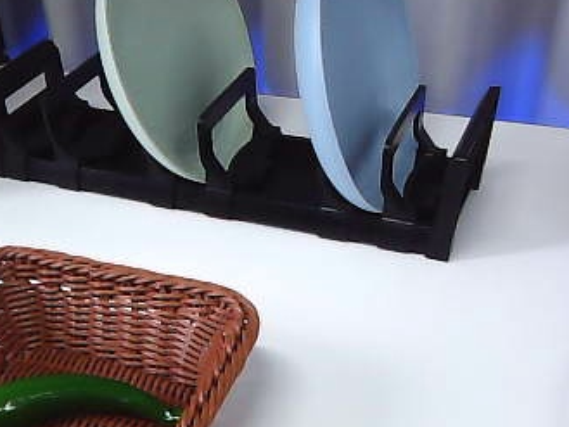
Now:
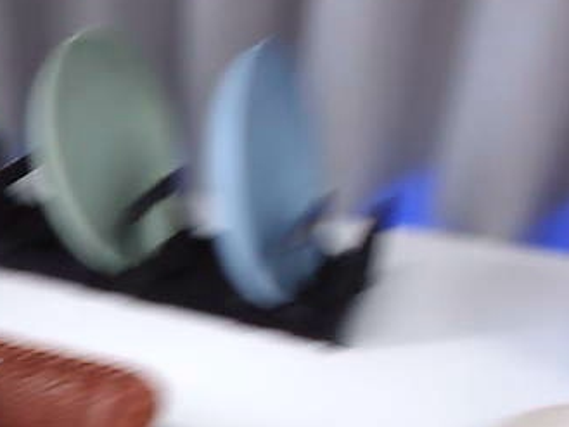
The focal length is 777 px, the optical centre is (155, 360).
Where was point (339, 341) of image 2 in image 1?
[444, 251]
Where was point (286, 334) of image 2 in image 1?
[382, 244]
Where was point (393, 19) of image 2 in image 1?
out of view
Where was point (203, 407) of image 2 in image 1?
[297, 326]
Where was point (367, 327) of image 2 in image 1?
[474, 234]
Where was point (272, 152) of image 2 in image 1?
[365, 41]
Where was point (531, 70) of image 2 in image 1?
out of view
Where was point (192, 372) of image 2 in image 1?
[282, 289]
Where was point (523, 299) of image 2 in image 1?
out of view
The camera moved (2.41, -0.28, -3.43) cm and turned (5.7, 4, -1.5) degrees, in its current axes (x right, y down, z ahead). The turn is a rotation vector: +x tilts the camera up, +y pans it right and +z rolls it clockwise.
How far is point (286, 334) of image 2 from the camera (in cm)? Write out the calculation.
Match in image 1: (382, 244)
Lens distortion: small
Corrected for the turn = (382, 244) rotated by (-5.7, -4, 1.5) degrees = (324, 329)
Parallax in x = 324 − 286 = 38 px
Pixels from centre = 324 − 155 = 169 px
Depth = (focal length × move right − pixels from centre × move ahead) ÷ parallax = (777 × 2.41 − 169 × (-3.43)) ÷ 38 = (1872.57 − (-579.67)) ÷ 38 = 2452.24 ÷ 38 = 64.5 cm
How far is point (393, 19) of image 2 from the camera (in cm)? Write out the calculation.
Match in image 1: out of view, so can't triangulate
Depth by eye ≈ 69.7 cm
